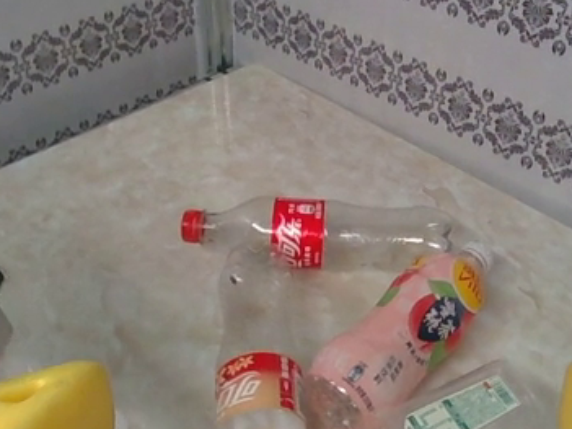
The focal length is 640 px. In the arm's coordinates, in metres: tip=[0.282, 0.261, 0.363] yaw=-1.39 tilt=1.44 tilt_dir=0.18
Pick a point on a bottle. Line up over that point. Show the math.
Bottle: at (369, 371)
Going straight down, the gripper lands: below the image
Error right in the image ≈ 0.034 m
Error up in the image ≈ 0.220 m
Image right, in the arm's axes = (cos(yaw), sin(yaw)) = (cos(-1.39), sin(-1.39)) = (0.180, -0.984)
Image up, in the arm's axes = (-sin(yaw), cos(yaw)) = (0.984, 0.180)
Move = error right · image right + error up · image up = 0.034 · (0.180, -0.984) + 0.220 · (0.984, 0.180) = (0.223, 0.006) m
Target = tip + move = (0.282, 0.261) + (0.223, 0.006) = (0.505, 0.267) m
Length of the move = √(0.223² + 0.006²) = 0.223 m
Lined up before the move (within 0.02 m)? 0.223 ≥ 0.02, so no
